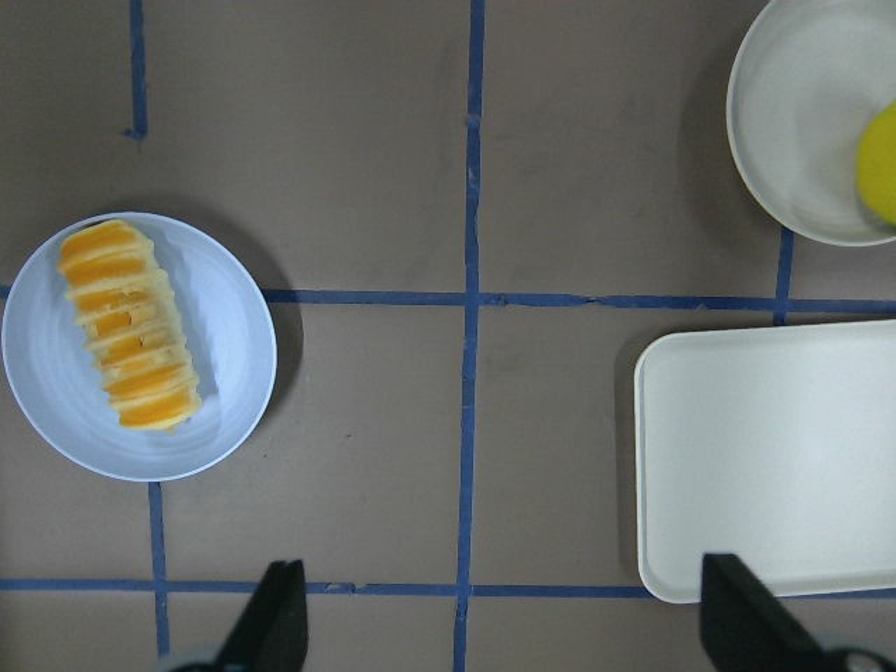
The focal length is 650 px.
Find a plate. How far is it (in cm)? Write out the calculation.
Pixel: (53, 378)
Endpoints: (138, 213), (138, 480)
Apparent size = 480 - 213 = 267 px
Actual size: about 20.0 cm
Distance from the camera = focal length * actual size / apparent size = 650 * 20.0 / 267 = 48.7 cm
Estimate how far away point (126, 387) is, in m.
0.454
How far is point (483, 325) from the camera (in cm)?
49.8
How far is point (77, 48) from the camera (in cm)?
46.6
